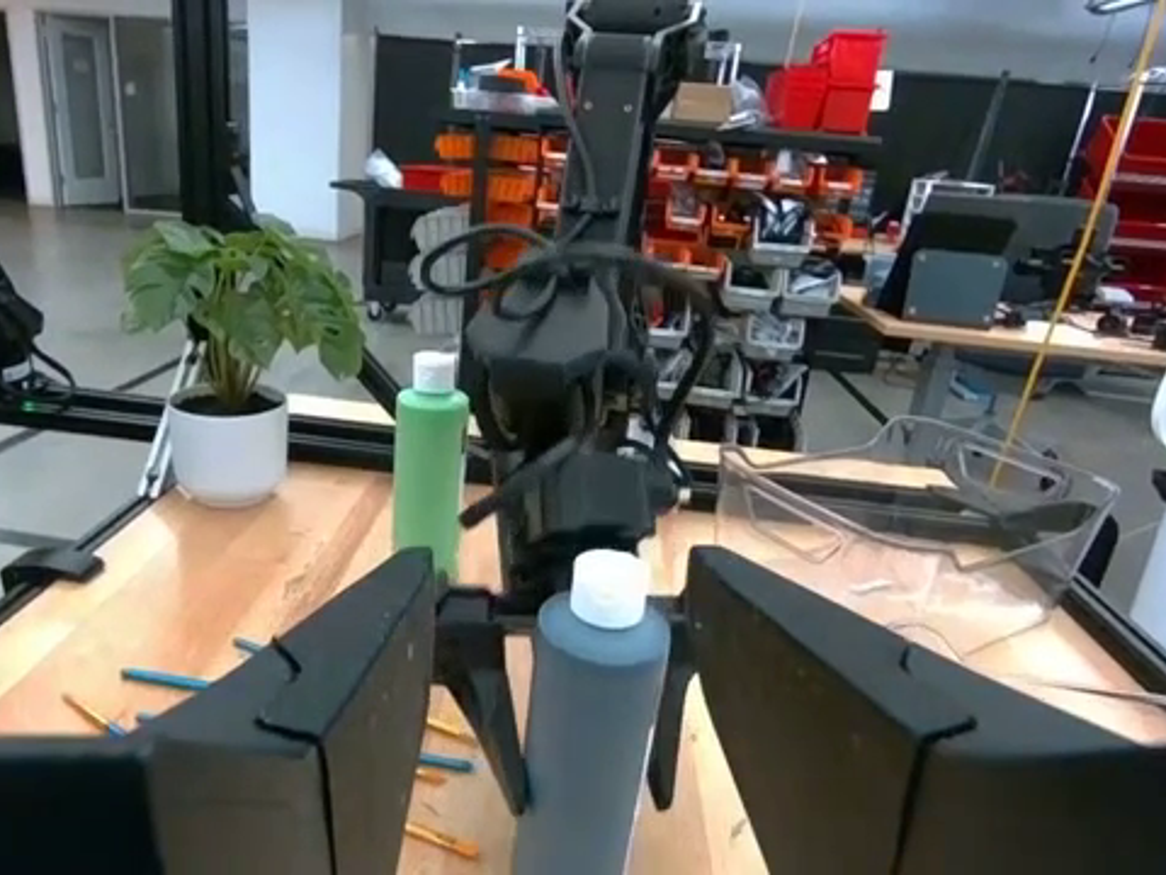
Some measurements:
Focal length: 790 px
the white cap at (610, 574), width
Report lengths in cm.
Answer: 2.7 cm
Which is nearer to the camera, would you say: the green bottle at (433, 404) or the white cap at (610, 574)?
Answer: the white cap
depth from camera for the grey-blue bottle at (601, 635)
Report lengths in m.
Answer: 0.280 m
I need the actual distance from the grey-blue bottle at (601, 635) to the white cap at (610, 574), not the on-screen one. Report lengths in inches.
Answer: 0.9 in
